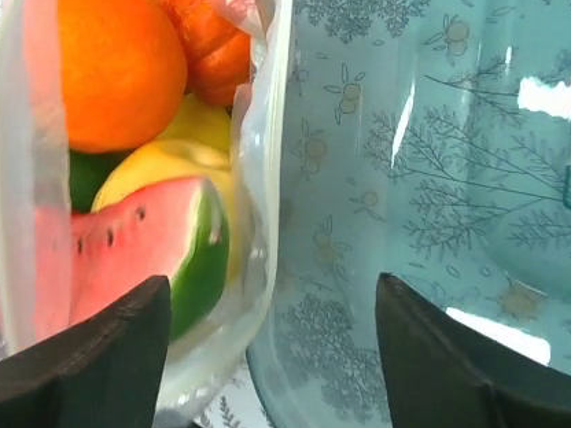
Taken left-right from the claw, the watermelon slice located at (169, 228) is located 3.6cm to the left.
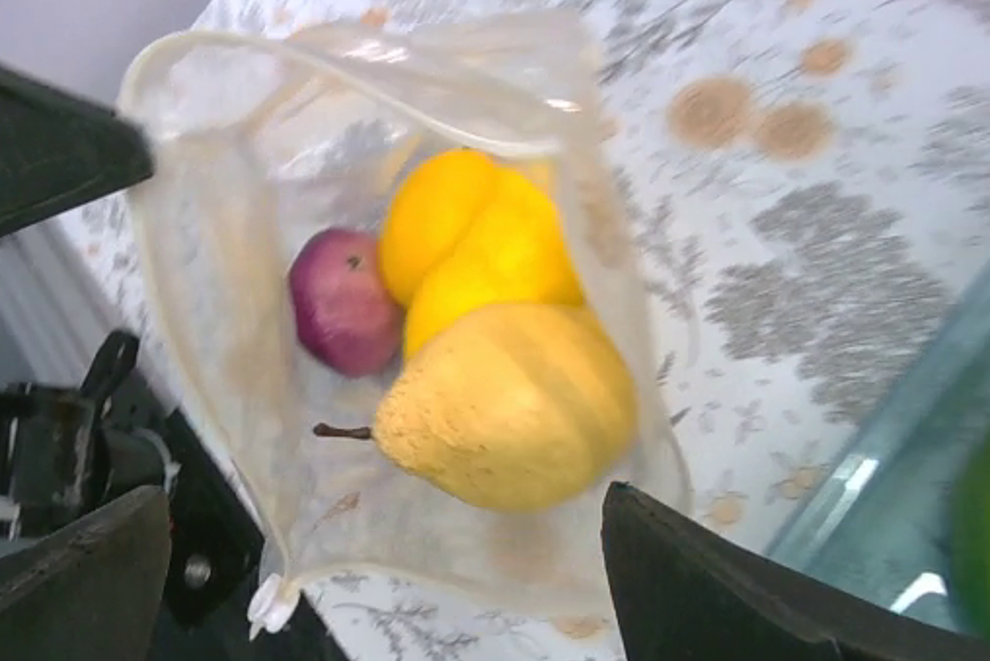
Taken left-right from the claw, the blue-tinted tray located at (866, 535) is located 19.9cm to the right.
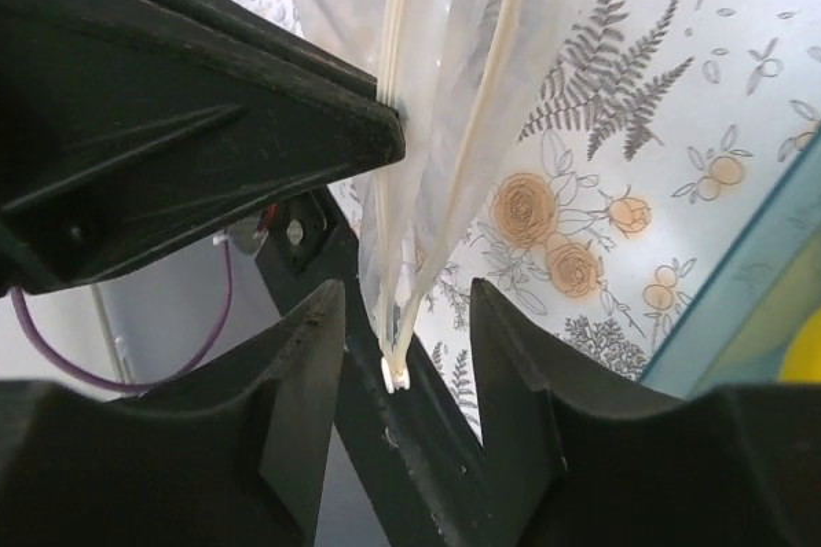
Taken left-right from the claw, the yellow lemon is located 12.6cm to the right.
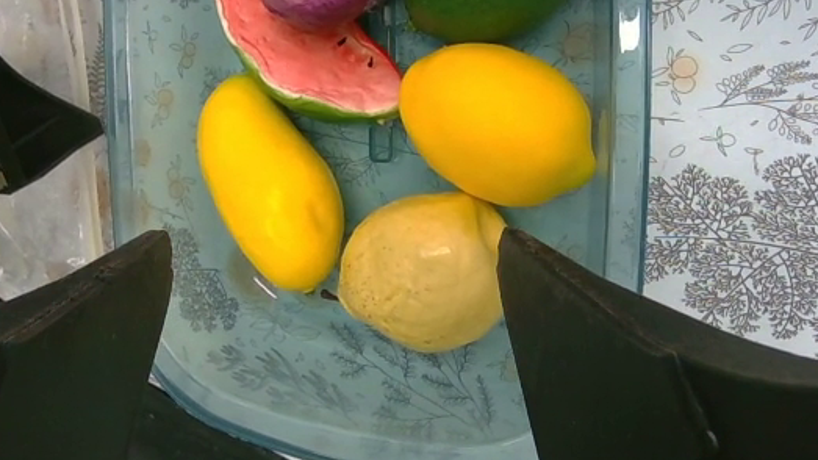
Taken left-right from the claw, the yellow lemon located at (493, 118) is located 6.2cm to the right.
